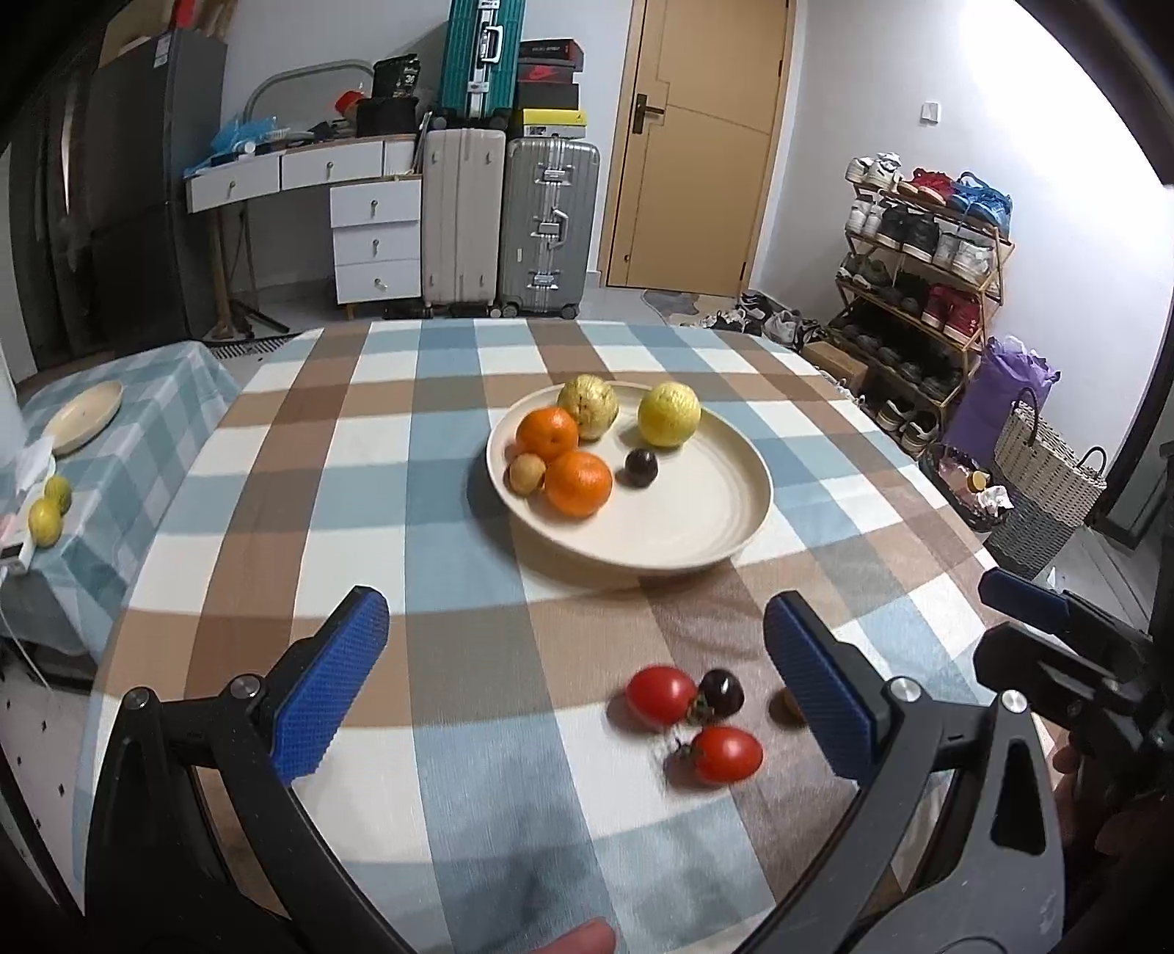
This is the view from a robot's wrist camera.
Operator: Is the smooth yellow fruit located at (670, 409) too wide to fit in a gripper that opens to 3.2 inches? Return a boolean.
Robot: False
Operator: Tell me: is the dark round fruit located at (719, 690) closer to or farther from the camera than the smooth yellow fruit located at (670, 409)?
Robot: Closer.
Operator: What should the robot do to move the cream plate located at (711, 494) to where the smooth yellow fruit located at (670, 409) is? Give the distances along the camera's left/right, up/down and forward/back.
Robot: 1.1 inches left, 2.5 inches up, 0.5 inches forward.
